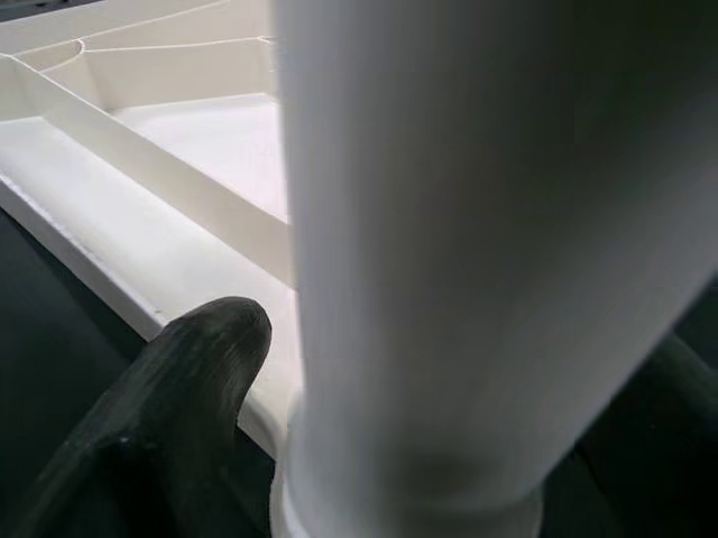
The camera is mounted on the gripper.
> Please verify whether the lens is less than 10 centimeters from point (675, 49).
Yes.
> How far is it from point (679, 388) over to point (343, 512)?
Approx. 5.2 centimeters.
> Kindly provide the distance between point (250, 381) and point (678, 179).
Approx. 9.1 centimeters.
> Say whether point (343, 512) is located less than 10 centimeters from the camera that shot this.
Yes.
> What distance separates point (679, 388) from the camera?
Approx. 6.5 centimeters.
